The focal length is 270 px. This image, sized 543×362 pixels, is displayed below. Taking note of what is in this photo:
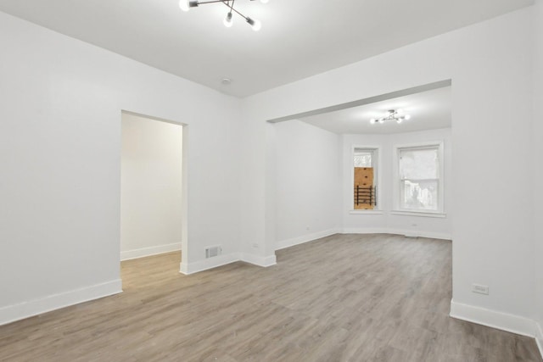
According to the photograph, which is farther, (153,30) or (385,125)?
(385,125)

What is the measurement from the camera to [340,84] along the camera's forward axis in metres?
3.61

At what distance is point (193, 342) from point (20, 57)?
3229mm

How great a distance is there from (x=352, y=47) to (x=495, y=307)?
3.04m

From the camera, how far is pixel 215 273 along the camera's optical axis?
4.06 m

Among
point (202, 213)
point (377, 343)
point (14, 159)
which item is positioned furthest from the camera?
point (202, 213)

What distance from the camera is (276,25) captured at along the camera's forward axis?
8.93 feet

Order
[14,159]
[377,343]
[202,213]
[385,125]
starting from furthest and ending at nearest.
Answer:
[385,125], [202,213], [14,159], [377,343]

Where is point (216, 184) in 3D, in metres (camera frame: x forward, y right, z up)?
(4.52, -0.93, -0.06)

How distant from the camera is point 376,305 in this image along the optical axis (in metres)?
2.95

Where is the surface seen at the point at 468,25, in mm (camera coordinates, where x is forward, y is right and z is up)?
(2691, 1990, 1566)

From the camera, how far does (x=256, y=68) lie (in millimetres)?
3672

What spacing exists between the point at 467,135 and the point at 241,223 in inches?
140

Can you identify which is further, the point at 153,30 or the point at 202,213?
the point at 202,213

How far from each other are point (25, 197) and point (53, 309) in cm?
120

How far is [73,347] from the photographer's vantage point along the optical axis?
2.16 m

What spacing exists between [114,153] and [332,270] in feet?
11.5

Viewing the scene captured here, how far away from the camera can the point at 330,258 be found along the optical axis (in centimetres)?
488

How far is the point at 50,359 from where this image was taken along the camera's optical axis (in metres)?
1.99

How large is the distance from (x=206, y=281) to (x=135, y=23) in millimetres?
3192

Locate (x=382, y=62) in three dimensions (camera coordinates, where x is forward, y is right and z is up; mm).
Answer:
(3264, 1354, 1453)

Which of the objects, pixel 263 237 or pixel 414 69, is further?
pixel 263 237

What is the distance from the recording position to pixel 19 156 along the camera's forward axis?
8.72 ft
